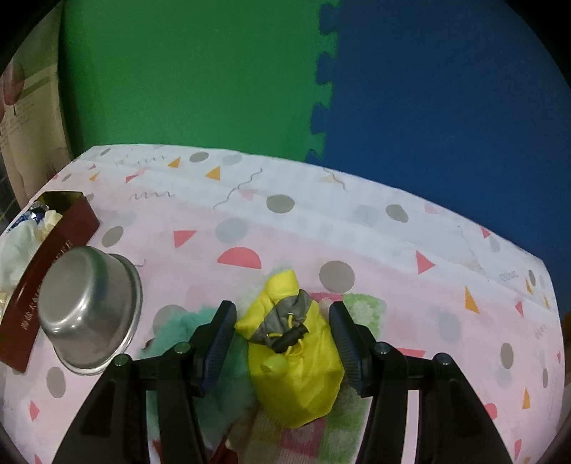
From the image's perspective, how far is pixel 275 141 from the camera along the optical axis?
0.979 ft

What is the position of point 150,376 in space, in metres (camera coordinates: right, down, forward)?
(-0.049, 0.049, 0.061)

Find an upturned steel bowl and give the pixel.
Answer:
(86, 311)

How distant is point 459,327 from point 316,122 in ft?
0.971

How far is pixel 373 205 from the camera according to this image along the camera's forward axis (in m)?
0.239

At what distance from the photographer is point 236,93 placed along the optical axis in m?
0.258

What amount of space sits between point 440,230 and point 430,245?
0.140 feet

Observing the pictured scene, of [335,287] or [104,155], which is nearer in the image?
[335,287]

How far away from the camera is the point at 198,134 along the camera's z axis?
321mm

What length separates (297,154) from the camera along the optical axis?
304 mm

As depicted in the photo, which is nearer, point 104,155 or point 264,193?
point 264,193

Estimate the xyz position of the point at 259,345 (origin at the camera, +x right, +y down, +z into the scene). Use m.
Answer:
(-0.011, 0.050, 0.102)

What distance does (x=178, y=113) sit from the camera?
302 millimetres

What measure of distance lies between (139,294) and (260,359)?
0.127 m

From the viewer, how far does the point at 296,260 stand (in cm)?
18.9

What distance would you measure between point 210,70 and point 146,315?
0.332m

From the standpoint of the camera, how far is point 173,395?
1.94 inches

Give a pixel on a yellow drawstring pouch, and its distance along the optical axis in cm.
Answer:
(296, 361), 9.3 cm

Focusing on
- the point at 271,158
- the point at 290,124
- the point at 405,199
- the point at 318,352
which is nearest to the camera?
the point at 318,352
